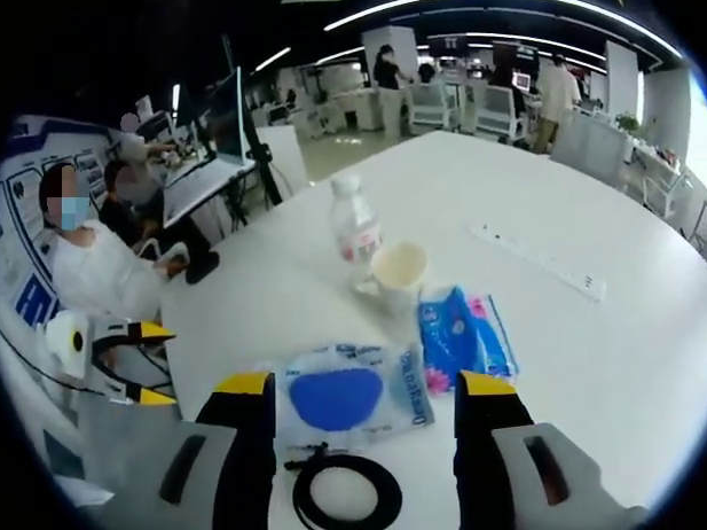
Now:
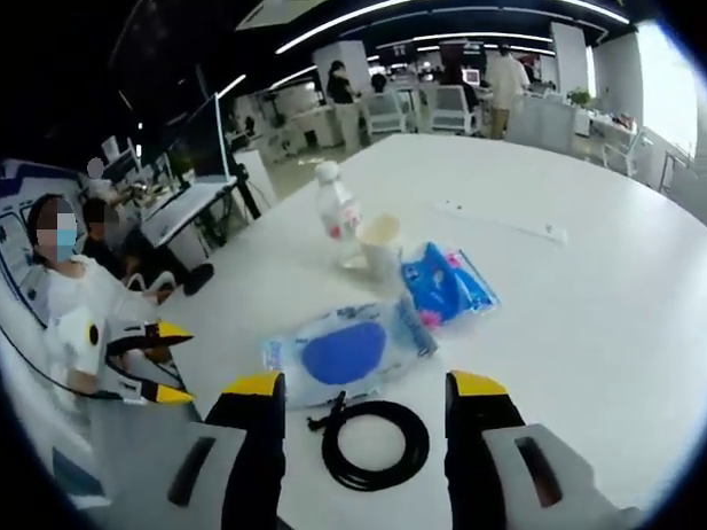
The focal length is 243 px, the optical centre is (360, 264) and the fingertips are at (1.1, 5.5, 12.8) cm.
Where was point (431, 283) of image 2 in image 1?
[448, 335]
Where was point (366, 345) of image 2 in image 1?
[359, 395]
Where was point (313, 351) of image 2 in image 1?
[303, 388]
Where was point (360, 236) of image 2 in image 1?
[375, 268]
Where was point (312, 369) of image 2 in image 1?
[299, 407]
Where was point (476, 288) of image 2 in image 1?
[496, 350]
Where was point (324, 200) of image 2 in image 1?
[341, 213]
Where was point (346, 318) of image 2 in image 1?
[345, 356]
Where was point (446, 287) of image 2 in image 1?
[463, 344]
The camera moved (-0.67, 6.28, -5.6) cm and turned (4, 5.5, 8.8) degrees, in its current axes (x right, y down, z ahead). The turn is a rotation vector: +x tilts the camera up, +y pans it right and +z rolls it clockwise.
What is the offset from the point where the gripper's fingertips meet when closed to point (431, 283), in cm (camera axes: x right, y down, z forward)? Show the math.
Match in image 1: (448, 335)
Lens distortion: small
With the camera's turn undone = (448, 335) rotated by (-4, -5.5, -8.8) degrees = (435, 339)
Shift in y = 339 - 283 = 56 px
Pixels from centre = 339 - 264 = 75 px
Depth = (focal length * move down - pixels from centre * move ahead) / shift = (243 * 6.28 - 75 * (-5.6)) / 56 = (1526.04 - (-420)) / 56 = 1946.04 / 56 = 34.8 cm
Right of the camera ~ 10.5 cm
Down from the camera ~ 2.8 cm
From the fingertips = (right, down, depth) - fingertips = (10.5, 2.8, 34.8) - (1.1, 5.5, 12.8) = (9.4, -2.7, 22.0) cm
Would the fingertips close on that exact spot? no
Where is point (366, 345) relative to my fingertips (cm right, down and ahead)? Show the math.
Match in image 1: (359, 395)
Lens distortion: too large to triangulate
Estimated depth ~ 28.6 cm
Right of the camera ~ 0.7 cm
Down from the camera ~ 9.9 cm
From the fingertips = (right, down, depth) - fingertips = (0.7, 9.9, 28.6) - (1.1, 5.5, 12.8) = (-0.4, 4.4, 15.8) cm
Would the fingertips close on that exact spot? no
